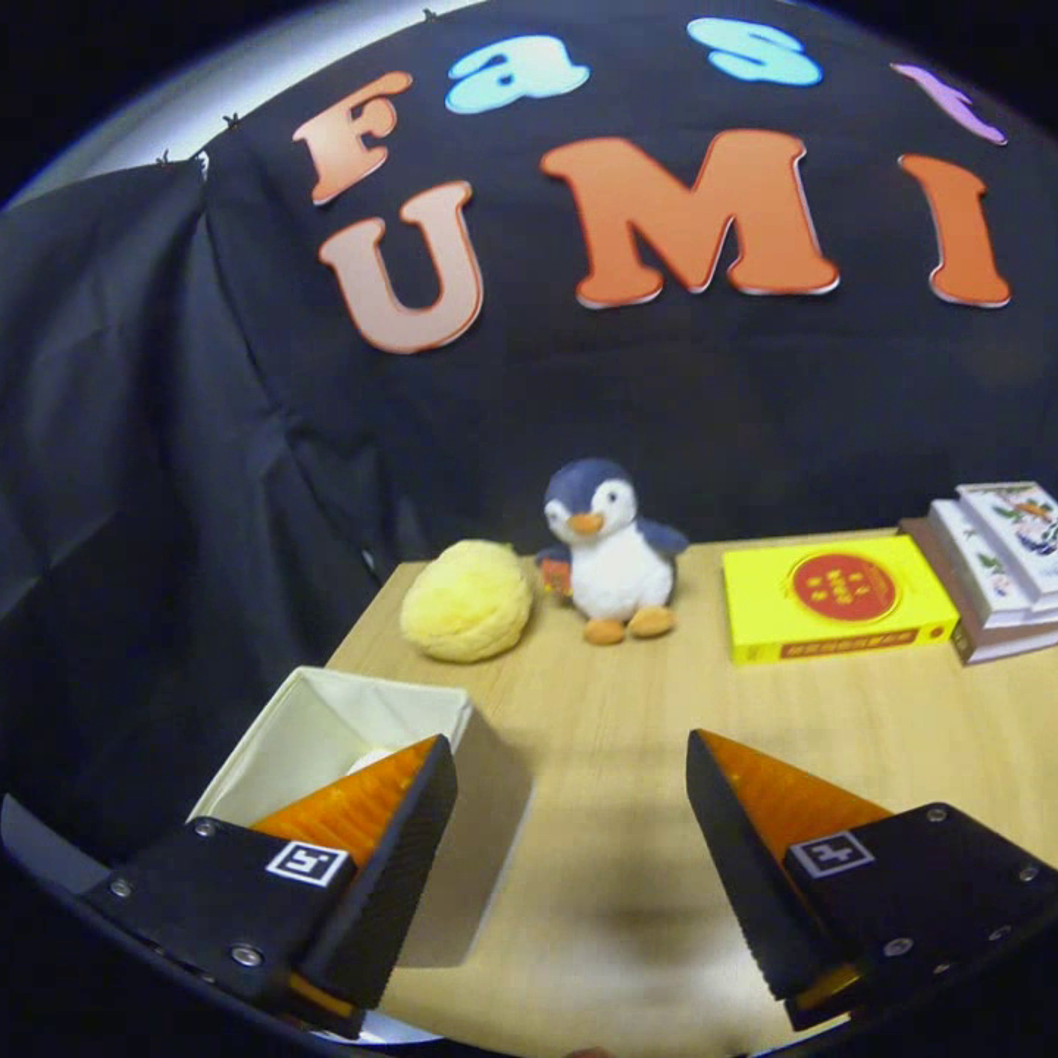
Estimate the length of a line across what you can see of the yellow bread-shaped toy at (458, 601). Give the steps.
Physical size: about 15.1 cm
Opposite edges: (403, 601), (532, 601)
Size in pixels = 532 - 403 = 129 px
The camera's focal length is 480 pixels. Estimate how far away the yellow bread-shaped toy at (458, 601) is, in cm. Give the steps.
Distance = focal length * physical size / size in pixels = 480 * 15.1 / 129 = 56.2 cm
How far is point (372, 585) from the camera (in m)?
1.063
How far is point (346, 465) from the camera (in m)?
0.954
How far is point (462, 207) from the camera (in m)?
0.533
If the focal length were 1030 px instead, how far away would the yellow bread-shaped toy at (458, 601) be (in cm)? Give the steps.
Distance = focal length * physical size / size in pixels = 1030 * 15.1 / 129 = 120.6 cm
